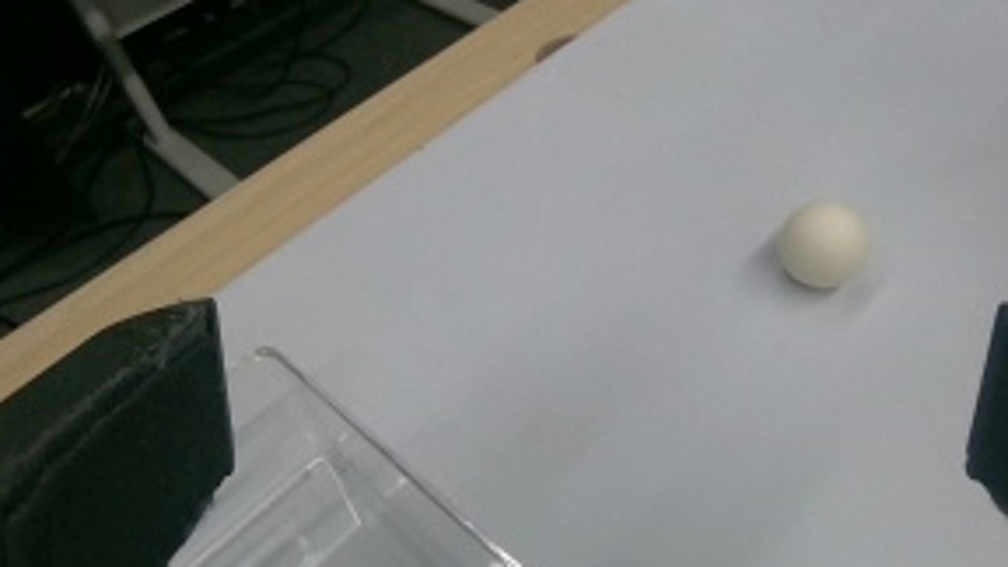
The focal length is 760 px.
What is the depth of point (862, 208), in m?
0.398
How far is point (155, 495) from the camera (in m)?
0.071
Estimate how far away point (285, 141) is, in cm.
170.6
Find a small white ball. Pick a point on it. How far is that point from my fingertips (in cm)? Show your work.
Where the fingertips would meet: at (596, 327), depth ≈ 11.4 cm
Small white ball: at (824, 246), depth ≈ 34.1 cm
Forward = object depth - fingertip depth = 34.1 - 11.4 = 22.7 cm
Right of the fingertips ≈ 12.2 cm
Down from the fingertips ≈ -2.1 cm
Straight-line distance = √(forward² + right² + down²) = √(22.7² + 12.2² + (-2.1)²) = 25.9 cm
